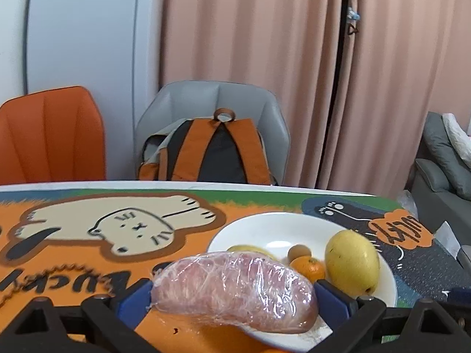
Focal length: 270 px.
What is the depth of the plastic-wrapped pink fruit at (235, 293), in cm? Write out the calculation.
Physical size ≈ 4.0 cm
Edges: (232, 325), (241, 251)
Size in pixels = sqrt((241 - 232)^2 + (325 - 251)^2) = 75 px
Distance = focal length * physical size / size in pixels = 270 * 4.0 / 75 = 14.4 cm
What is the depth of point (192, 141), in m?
0.726
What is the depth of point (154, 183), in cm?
49.0
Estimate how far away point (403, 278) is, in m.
0.318
